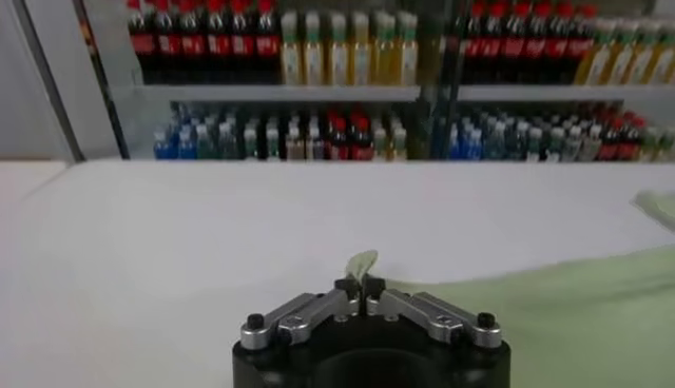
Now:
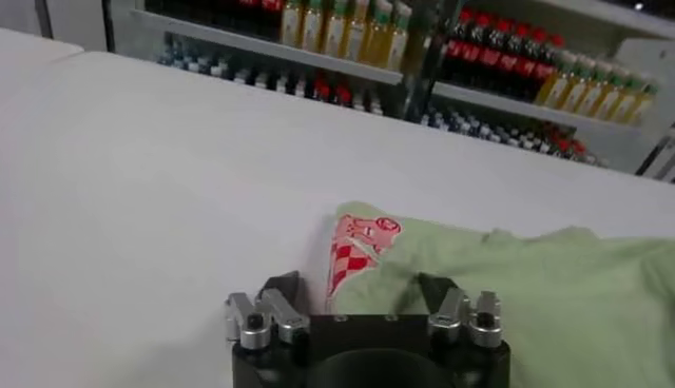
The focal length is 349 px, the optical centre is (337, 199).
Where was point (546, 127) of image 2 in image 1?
[590, 105]
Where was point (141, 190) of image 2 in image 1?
out of view
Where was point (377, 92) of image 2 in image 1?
[395, 110]
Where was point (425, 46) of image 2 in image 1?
[441, 52]
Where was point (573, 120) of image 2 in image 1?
[620, 93]
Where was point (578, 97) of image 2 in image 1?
[625, 66]
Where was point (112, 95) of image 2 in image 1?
[95, 224]
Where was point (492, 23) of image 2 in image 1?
[507, 10]
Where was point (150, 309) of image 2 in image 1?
out of view
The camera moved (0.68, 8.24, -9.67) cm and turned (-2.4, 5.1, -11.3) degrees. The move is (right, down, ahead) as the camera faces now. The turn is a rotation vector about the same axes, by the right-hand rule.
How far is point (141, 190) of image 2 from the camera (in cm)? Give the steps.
Same point in image 1: out of view, so can't triangulate
Depth by eye ~ 28.1 cm
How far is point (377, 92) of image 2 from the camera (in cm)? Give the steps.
Same point in image 1: (395, 110)
Lens distortion: small
Without the rotation = (395, 110) rotated by (2.4, -5.1, 11.3) degrees = (382, 106)
Shift in y = 106 - 92 = 14 px
Pixels from centre = 106 - 199 = -93 px
Depth = (focal length * move down - pixels from centre * move ahead) / shift = (349 * 8.24 - (-93) * (-9.67)) / 14 = (2875.76 - 899.31) / 14 = 1976.45 / 14 = 141.2 cm
